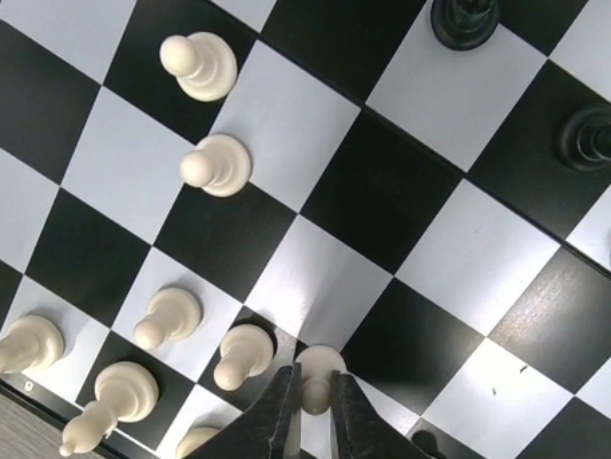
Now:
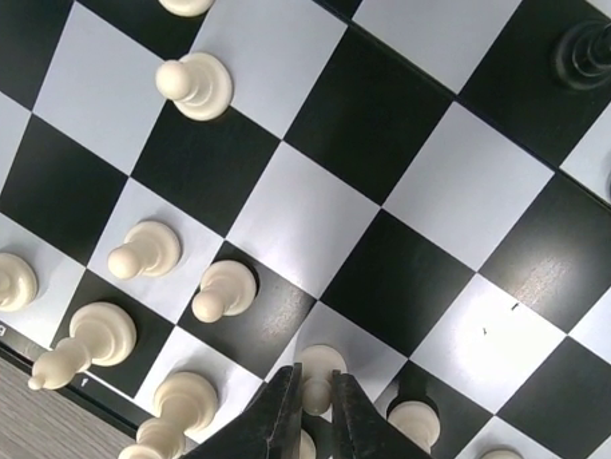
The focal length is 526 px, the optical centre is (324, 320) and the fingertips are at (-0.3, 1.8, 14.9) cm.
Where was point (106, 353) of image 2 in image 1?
[130, 411]
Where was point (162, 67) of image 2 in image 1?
[186, 159]
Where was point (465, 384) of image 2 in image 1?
[476, 441]
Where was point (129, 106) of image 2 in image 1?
[152, 180]
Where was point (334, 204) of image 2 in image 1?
[348, 272]
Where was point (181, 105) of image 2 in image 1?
[203, 187]
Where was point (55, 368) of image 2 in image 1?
[84, 433]
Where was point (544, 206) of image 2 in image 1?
[551, 276]
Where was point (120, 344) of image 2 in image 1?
[144, 401]
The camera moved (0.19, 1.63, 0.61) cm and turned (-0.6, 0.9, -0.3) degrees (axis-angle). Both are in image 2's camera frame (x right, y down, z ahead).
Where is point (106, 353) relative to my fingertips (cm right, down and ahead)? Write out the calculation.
Same point in image 1: (130, 411)
Lens distortion: small
Corrected for the turn = (130, 411) rotated by (0.6, -0.9, 0.3) degrees = (120, 405)
Shift in y = 405 - 353 = 52 px
Pixels from centre = 405 - 320 = 85 px
Depth = (focal length * move down - pixels from centre * move ahead) / shift = (526 * 1.63 - 85 * 0.61) / 52 = (857.38 - 51.85) / 52 = 805.53 / 52 = 15.5 cm
Right of the camera = (x - centre x) * depth / focal length = (106 - 324) * 15.5 / 526 = -6.4 cm
Down from the camera = (y - centre y) * depth / focal length = (353 - 320) * 15.5 / 526 = 1.0 cm
Offset = (right, down, depth) - fingertips = (-6.4, 1.0, 15.5) - (-0.3, 1.8, 14.9) = (-6.1, -0.8, 0.6) cm
Between the fingers? no
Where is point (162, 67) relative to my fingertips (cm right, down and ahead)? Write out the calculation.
Same point in image 1: (186, 159)
Lens distortion: small
Corrected for the turn = (186, 159) rotated by (0.6, -0.9, 0.3) degrees = (178, 152)
Shift in y = 152 - 67 = 85 px
Pixels from centre = 152 - 320 = -168 px
Depth = (focal length * move down - pixels from centre * move ahead) / shift = (526 * 1.63 - (-168) * 0.61) / 85 = (857.38 - (-102.48)) / 85 = 959.86 / 85 = 11.3 cm
Right of the camera = (x - centre x) * depth / focal length = (162 - 324) * 11.3 / 526 = -3.5 cm
Down from the camera = (y - centre y) * depth / focal length = (67 - 320) * 11.3 / 526 = -5.4 cm
Offset = (right, down, depth) - fingertips = (-3.5, -5.4, 11.3) - (-0.3, 1.8, 14.9) = (-3.2, -7.2, -3.6) cm
Between the fingers? no
